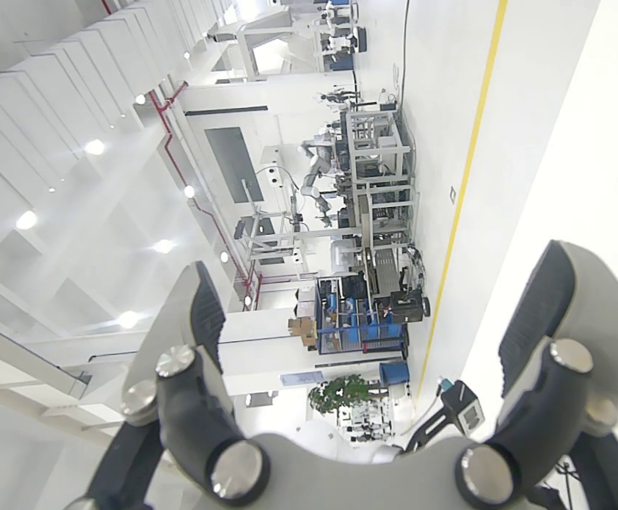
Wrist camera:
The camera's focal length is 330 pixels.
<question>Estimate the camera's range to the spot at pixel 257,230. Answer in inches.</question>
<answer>It's 222.1 in away.</answer>
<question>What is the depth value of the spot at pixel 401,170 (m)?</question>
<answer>The camera is 4.108 m from the spot at pixel 401,170.</answer>
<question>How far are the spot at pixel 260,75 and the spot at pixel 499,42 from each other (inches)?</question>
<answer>Straight line: 237.6 in.</answer>
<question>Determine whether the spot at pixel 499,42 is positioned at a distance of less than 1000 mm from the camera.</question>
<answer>Nope</answer>
